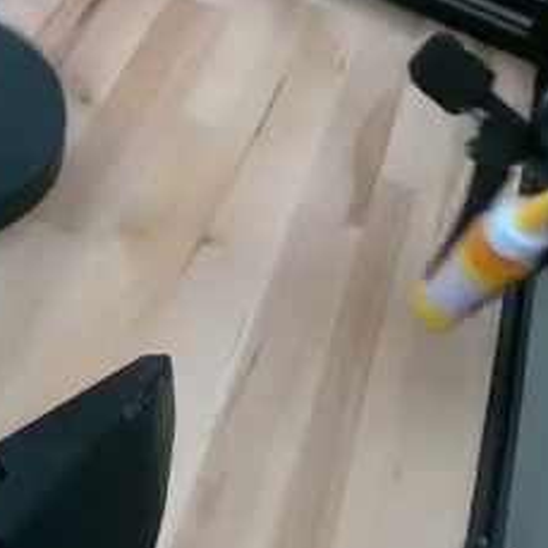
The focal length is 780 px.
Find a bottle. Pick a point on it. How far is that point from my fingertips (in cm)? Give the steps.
Where the fingertips would meet: at (389, 394), depth: about 11.0 cm
Bottle: at (498, 250), depth: about 35.7 cm
Forward = object depth - fingertip depth = 35.7 - 11.0 = 24.7 cm
Right of the fingertips: about 7.3 cm
Down from the fingertips: about -2.3 cm
Distance = sqrt(forward^2 + right^2 + down^2) = sqrt(24.7^2 + 7.3^2 + (-2.3)^2) = 25.9 cm
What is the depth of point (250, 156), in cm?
48.5
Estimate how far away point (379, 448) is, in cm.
40.8
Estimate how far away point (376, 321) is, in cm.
44.9
